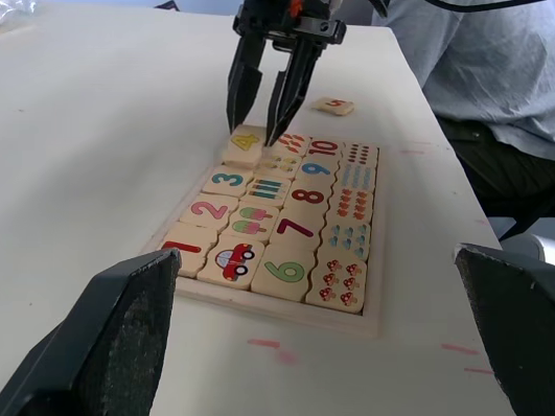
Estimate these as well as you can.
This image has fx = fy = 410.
Along the camera's viewing axis, the person @ 488,61 is 33.4 inches out.
The estimated depth of the board @ 271,307 from the camera is 7.7 inches.
Seen from the camera, the surface at 237,115 lies at a depth of 13.0 inches.
